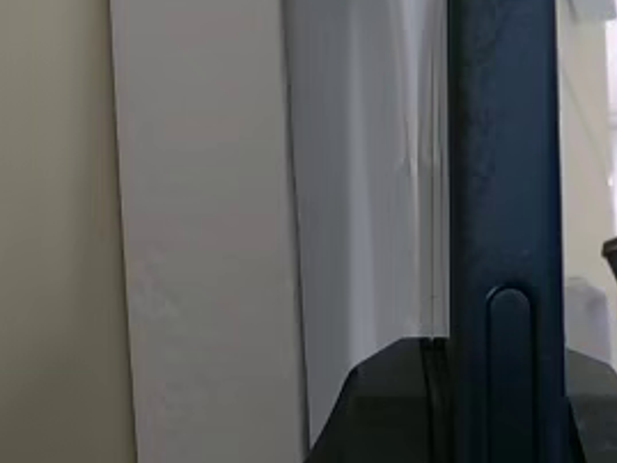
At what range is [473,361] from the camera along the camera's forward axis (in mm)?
64

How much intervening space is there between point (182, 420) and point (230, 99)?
1.65 inches

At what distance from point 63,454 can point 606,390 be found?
6.6cm

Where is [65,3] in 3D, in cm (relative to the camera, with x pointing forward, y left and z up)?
(12.0, 3.1, 2.9)

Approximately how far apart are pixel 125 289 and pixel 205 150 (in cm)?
2.2

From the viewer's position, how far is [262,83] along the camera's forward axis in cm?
11.7

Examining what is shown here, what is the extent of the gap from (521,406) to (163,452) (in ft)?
0.22

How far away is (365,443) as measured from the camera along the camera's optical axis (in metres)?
0.07

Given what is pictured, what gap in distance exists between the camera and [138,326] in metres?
0.12

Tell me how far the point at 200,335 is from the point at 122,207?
21 mm

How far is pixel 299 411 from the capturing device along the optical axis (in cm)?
11.0

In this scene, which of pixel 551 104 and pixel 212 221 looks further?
pixel 212 221

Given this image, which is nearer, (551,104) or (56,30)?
(551,104)

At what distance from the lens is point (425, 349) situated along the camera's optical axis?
8.9 cm

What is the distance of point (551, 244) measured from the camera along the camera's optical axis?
0.217ft

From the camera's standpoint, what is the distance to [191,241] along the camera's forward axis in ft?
0.39

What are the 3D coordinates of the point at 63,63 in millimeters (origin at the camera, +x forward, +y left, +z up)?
(118, 31, 21)

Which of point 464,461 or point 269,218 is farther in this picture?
point 269,218

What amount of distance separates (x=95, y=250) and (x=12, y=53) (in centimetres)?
2.6

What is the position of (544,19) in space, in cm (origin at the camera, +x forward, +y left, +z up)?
(7.0, -1.8, 1.6)

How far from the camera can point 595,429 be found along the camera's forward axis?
7.0cm
